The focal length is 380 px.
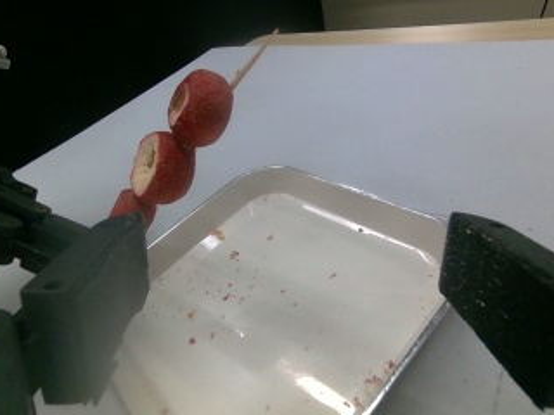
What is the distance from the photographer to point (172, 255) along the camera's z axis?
22.9 cm

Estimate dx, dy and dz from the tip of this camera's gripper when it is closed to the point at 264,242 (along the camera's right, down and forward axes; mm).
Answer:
(-11, 14, 108)

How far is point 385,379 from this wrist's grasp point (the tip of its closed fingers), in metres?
0.08

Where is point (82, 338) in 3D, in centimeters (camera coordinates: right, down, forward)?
(-3.2, 2.1, 6.0)

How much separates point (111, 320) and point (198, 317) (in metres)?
0.13

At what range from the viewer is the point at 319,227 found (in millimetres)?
218

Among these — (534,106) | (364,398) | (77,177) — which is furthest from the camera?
(77,177)

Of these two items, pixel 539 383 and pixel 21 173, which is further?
pixel 21 173

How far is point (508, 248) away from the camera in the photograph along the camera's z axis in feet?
0.25

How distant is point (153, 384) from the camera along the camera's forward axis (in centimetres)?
17.1

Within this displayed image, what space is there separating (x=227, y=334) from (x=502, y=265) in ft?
0.44

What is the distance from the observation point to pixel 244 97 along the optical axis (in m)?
0.40

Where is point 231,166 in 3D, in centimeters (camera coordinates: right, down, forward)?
(-3.7, -3.3, 30.2)

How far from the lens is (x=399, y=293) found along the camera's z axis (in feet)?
0.56

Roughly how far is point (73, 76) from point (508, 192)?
3.046 feet

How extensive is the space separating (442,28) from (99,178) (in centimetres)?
41.8

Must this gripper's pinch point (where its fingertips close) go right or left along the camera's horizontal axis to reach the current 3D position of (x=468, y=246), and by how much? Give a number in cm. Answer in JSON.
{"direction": "right", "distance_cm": 4.0}

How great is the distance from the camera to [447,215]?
20.2cm

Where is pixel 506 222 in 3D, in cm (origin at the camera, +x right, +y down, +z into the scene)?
(11.2, 0.7, 18.9)

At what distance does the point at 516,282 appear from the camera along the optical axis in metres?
0.07

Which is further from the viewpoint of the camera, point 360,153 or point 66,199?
point 66,199

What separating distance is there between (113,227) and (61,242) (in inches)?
4.73

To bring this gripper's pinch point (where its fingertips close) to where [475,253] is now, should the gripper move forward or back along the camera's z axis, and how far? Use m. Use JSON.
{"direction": "back", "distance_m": 0.028}

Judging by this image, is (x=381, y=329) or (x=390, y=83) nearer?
(x=381, y=329)

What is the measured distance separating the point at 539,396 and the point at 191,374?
13.8 cm

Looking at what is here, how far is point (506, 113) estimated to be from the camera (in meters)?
0.25

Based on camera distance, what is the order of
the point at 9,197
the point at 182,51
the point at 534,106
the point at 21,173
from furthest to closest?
1. the point at 182,51
2. the point at 21,173
3. the point at 534,106
4. the point at 9,197
